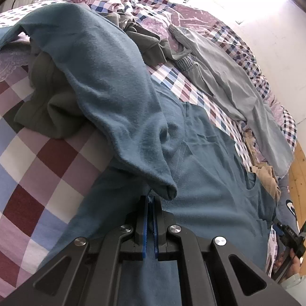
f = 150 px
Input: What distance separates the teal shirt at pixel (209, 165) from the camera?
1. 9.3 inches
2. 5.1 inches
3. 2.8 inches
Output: 1
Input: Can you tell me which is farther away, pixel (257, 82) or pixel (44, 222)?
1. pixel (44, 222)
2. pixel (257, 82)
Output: 2
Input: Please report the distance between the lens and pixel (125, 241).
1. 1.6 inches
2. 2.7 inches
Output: 2
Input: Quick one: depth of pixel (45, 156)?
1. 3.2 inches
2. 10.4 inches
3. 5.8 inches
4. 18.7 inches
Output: 1
